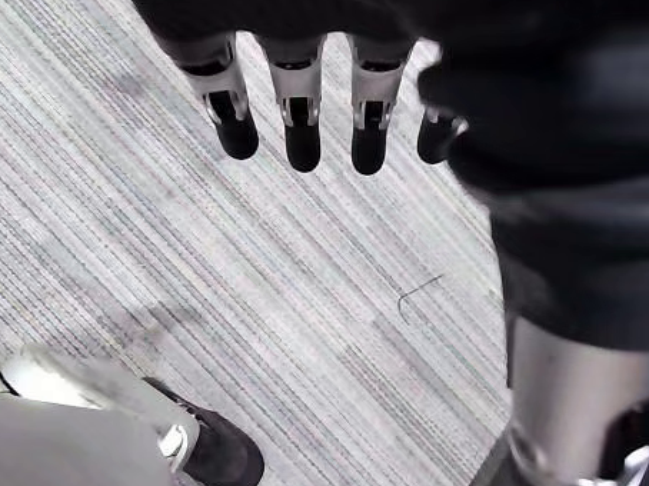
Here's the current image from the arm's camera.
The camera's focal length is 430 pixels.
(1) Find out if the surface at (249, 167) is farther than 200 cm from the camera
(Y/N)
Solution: N.
